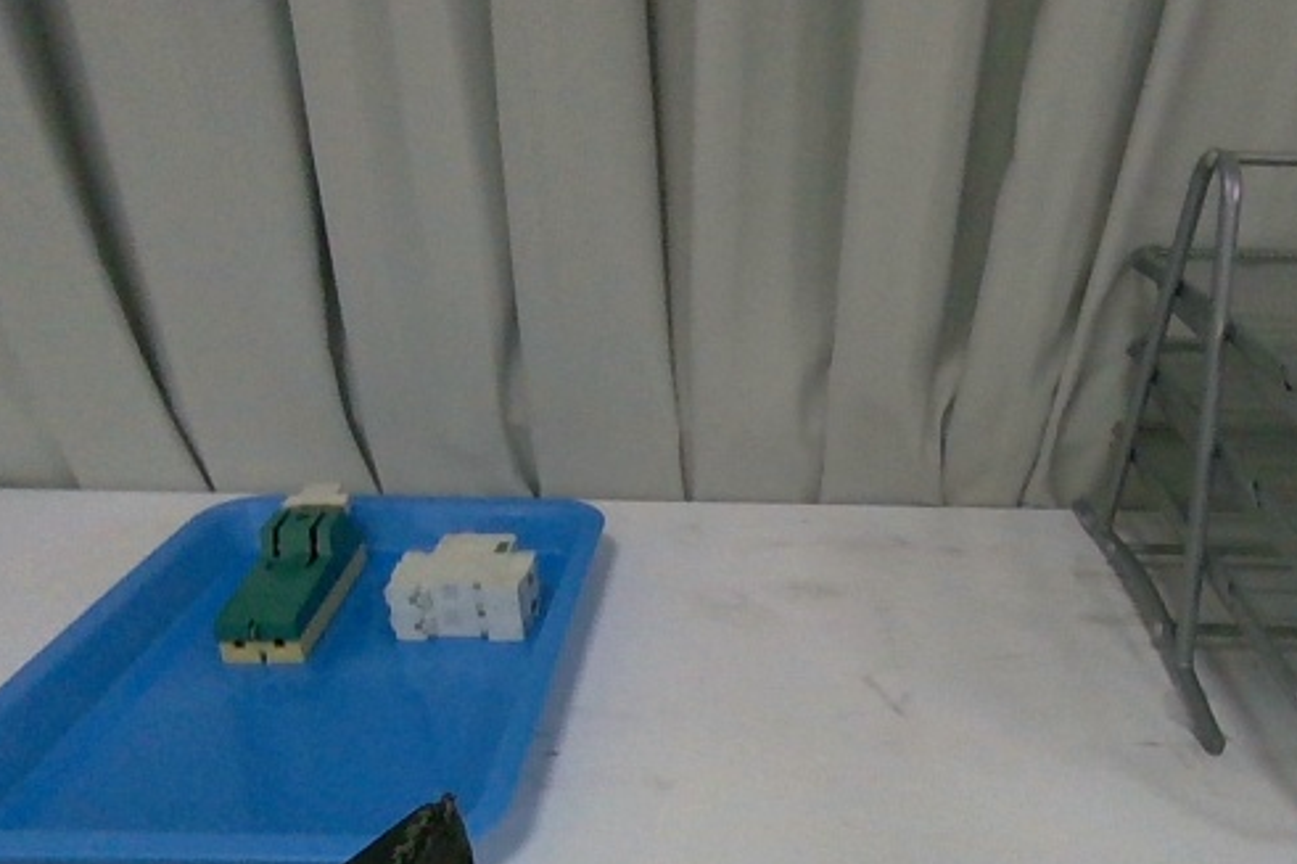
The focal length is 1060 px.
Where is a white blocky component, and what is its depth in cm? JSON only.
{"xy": [460, 590], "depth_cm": 58.3}
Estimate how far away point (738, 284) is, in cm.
65.6
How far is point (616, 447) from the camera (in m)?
0.722
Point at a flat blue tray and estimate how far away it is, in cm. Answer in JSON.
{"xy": [99, 762], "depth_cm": 50.7}
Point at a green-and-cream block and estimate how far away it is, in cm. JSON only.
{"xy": [291, 590], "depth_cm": 58.5}
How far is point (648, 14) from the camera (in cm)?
57.8
